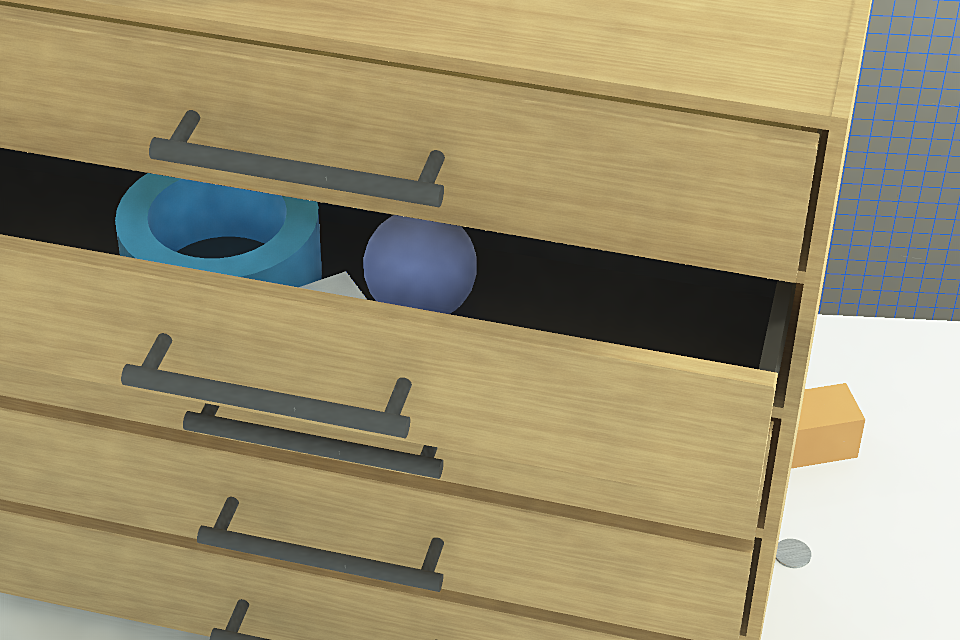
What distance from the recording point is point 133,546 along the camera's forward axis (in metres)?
1.253

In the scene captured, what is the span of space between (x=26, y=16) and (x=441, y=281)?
0.831 feet

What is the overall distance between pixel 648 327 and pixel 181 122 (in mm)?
282

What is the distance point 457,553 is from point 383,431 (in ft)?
0.731

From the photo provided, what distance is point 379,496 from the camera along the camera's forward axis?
45.81 inches

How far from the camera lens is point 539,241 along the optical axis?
113.1cm

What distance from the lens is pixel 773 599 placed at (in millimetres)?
1339

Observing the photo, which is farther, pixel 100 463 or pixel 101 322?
pixel 100 463

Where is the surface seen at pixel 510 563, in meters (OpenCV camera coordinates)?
(0.018, 0.144, 1.174)

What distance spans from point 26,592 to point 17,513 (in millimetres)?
78

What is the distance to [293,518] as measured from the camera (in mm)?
1196

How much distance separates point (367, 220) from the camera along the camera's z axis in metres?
1.152

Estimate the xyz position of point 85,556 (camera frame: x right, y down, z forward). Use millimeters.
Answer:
(-253, 152, 1273)

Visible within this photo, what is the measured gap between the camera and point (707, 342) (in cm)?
108.8

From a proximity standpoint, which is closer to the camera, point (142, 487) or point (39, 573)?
point (142, 487)

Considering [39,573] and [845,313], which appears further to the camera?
[845,313]

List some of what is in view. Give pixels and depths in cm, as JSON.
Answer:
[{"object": "ball", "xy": [420, 264], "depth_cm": 105.4}]

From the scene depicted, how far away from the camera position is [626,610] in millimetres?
1176
